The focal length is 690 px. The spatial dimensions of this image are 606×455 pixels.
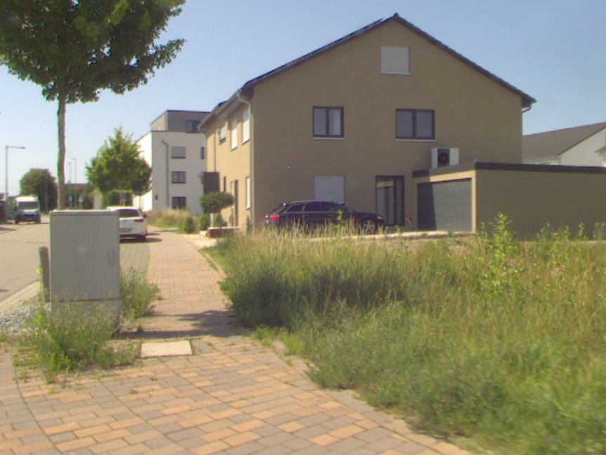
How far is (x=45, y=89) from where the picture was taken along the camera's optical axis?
9325 millimetres

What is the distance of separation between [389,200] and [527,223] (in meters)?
12.5

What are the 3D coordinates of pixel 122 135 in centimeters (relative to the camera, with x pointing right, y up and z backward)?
(-1056, 516, -3993)

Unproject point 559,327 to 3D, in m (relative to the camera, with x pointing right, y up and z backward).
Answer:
(2.33, -0.87, -6.33)

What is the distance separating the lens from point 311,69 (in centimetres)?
2949

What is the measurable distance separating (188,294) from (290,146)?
60.6 feet

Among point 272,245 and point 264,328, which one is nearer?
point 264,328

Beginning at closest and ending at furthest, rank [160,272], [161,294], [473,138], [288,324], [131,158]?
[288,324] → [161,294] → [160,272] → [473,138] → [131,158]

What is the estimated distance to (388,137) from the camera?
1201 inches

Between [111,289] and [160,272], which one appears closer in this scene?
[111,289]

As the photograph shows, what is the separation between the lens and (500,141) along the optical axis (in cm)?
3192

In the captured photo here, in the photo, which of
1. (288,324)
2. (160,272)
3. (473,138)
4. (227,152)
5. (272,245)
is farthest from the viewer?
(227,152)

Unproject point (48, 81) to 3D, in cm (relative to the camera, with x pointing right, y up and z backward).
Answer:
(-342, 188, -916)

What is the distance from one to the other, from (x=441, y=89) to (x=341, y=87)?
15.7ft

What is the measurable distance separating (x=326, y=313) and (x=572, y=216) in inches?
849

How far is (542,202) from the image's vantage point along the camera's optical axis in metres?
26.1

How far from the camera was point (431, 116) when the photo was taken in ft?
102

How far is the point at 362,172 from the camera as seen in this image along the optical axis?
99.1 feet

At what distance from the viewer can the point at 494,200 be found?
84.3 feet

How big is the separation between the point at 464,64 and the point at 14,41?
2576cm

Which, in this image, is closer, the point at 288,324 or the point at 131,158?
the point at 288,324

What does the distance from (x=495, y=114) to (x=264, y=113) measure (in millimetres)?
10950

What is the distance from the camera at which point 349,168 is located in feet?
98.5
